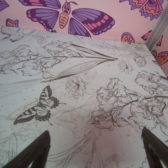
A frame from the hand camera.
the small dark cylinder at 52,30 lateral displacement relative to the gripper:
18.4 centimetres to the left
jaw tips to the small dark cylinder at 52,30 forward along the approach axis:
39.6 centimetres
